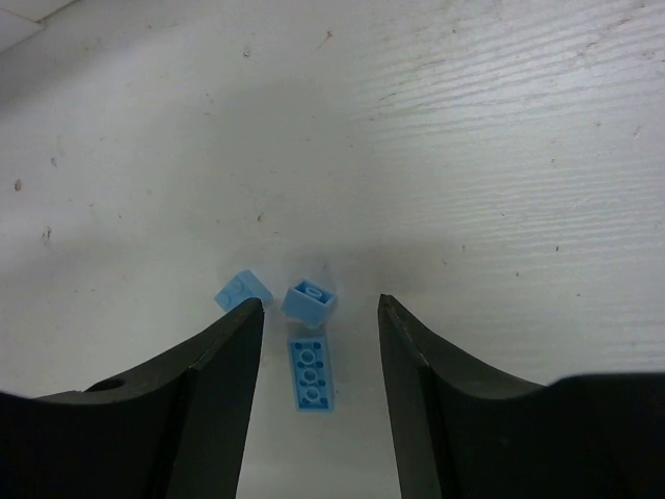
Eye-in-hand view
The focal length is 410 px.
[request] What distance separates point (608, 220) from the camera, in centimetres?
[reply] Roughly 13.6 centimetres
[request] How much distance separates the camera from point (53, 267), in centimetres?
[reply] Roughly 19.4 centimetres
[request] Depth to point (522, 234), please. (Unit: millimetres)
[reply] Roughly 143 millimetres
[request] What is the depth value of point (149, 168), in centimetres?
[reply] Roughly 17.4 centimetres
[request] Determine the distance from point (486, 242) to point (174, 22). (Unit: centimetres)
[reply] Roughly 14.8 centimetres
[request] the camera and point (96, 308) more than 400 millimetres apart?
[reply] Nope
